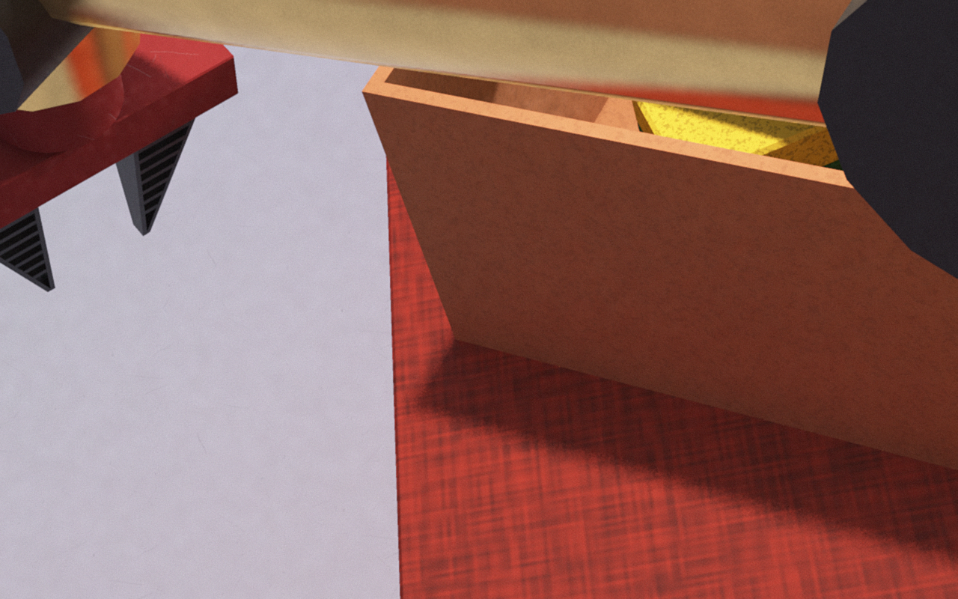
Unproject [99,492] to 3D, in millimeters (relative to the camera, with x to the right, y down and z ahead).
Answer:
(-407, 207, 2004)

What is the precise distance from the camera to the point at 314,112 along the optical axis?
2317mm

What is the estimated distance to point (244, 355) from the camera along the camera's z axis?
2083 millimetres

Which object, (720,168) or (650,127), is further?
(650,127)

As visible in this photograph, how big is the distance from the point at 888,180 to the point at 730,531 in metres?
0.408

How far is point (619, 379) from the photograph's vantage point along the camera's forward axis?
0.874 meters

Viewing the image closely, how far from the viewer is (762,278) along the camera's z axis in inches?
29.96

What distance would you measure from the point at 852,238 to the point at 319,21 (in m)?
0.265

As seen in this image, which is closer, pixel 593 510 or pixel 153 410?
pixel 593 510

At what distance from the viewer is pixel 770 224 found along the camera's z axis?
73.2 cm

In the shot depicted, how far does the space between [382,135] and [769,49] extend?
0.383 metres

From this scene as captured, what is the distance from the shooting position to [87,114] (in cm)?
74.6

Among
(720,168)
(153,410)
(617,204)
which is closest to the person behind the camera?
(720,168)

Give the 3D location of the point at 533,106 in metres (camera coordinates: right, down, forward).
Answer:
(0.027, -0.095, 0.918)

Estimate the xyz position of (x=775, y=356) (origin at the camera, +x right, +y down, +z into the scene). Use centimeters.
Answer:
(12.7, 2.5, 80.0)

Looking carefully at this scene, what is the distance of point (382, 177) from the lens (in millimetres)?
2216

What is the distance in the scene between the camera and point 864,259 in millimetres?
721

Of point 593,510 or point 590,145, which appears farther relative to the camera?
point 593,510

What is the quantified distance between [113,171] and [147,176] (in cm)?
153.1

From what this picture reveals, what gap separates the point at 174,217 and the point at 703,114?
4.942 ft

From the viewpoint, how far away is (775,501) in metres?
0.814

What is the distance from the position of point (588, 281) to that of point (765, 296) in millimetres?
87

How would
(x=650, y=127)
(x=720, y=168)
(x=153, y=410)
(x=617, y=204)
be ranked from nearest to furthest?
(x=720, y=168), (x=617, y=204), (x=650, y=127), (x=153, y=410)
